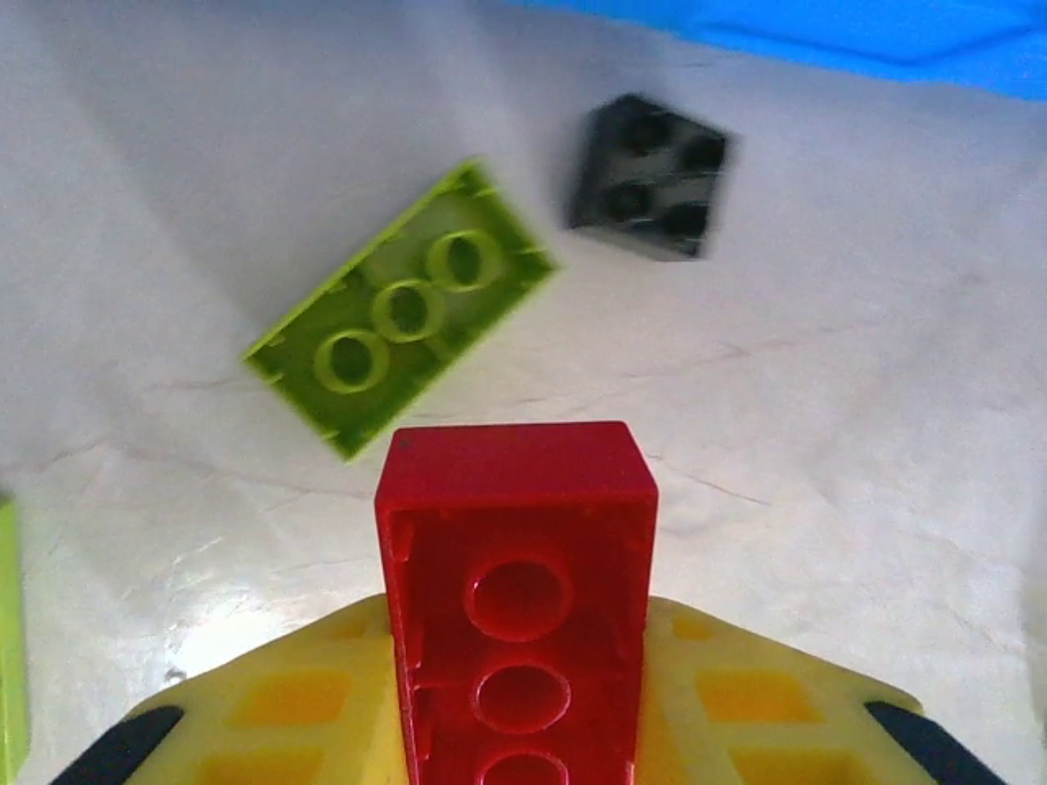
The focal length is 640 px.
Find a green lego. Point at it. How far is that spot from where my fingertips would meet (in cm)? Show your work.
Where the fingertips would meet: pixel (519, 637), depth ≈ 9.3 cm
Green lego: pixel (431, 285), depth ≈ 14.0 cm
Forward = object depth - fingertip depth = 14.0 - 9.3 = 4.7 cm
Right of the fingertips ≈ -1.9 cm
Down from the fingertips ≈ -5.9 cm
Distance = √(forward² + right² + down²) = √(4.7² + (-1.9)² + (-5.9)²) = 7.8 cm
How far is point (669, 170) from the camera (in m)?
0.15
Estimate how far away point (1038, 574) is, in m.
0.25
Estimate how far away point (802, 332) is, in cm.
19.6
